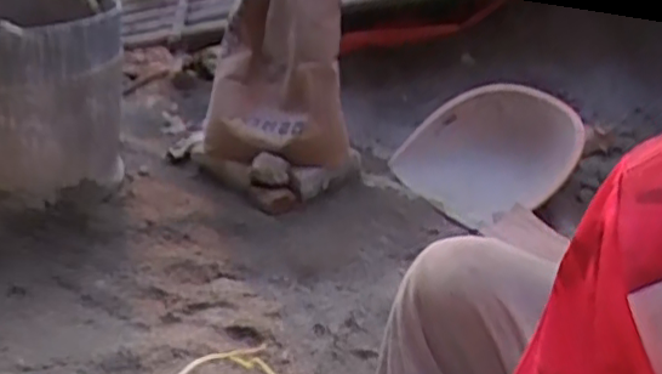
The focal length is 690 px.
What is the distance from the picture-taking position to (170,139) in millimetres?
1922

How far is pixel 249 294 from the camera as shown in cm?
131.5

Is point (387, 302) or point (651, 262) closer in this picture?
point (651, 262)

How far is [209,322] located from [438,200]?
2.318 feet

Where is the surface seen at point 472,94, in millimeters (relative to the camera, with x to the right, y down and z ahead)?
(371, -244, 1821)

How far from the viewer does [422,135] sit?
178.3cm

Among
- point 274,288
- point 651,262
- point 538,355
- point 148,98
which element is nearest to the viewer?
point 651,262

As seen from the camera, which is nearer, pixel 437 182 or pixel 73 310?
pixel 73 310

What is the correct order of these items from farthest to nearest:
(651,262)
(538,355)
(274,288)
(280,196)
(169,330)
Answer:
1. (280,196)
2. (274,288)
3. (169,330)
4. (538,355)
5. (651,262)

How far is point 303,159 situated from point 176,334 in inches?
23.10

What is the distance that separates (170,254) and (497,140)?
883mm

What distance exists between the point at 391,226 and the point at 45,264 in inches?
28.56

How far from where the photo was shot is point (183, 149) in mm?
1843

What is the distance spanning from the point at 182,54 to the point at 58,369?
1430 millimetres

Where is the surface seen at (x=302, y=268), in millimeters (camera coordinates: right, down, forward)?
(-58, 167, 1410)

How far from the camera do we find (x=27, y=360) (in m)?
1.101

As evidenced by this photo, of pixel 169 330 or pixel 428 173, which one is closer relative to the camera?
pixel 169 330

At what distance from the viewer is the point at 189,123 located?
2027 mm

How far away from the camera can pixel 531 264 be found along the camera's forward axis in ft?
1.791

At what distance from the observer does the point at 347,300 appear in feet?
4.174

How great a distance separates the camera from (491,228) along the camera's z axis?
4.894ft

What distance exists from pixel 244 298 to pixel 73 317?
0.990 feet

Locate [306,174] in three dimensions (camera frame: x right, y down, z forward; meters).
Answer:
(-0.059, -0.030, 1.634)
